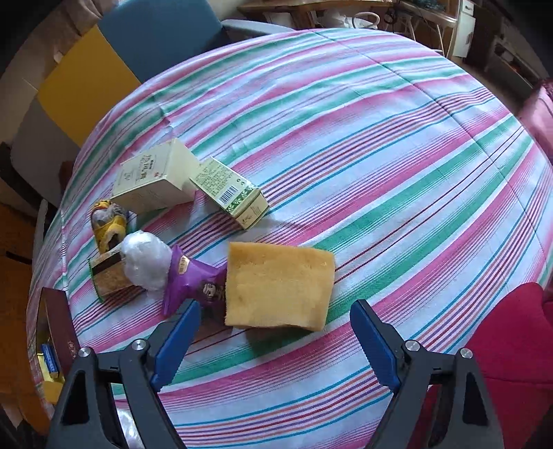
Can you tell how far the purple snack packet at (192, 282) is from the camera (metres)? About 0.140 metres.
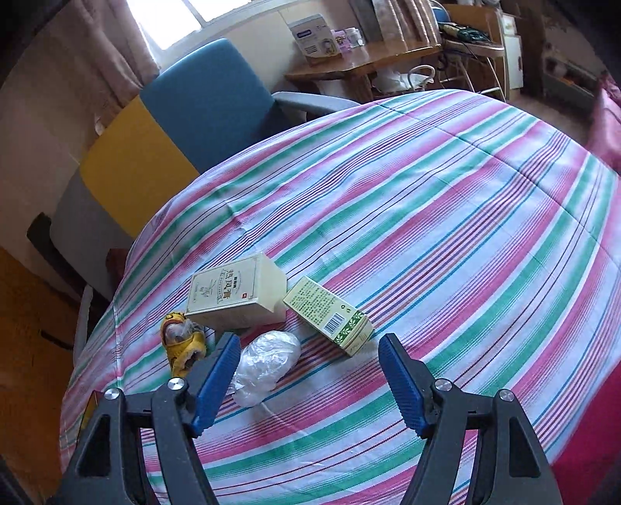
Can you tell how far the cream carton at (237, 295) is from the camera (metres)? About 0.203 metres.
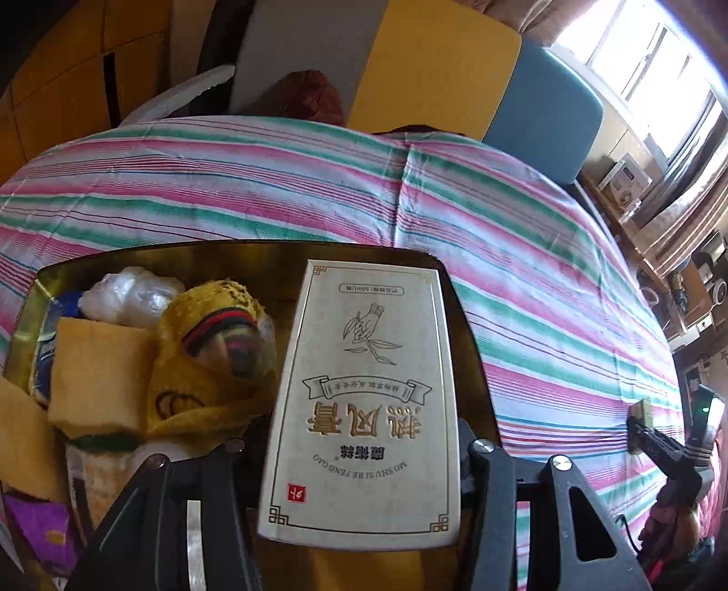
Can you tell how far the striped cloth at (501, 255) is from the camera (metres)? About 0.265 metres.
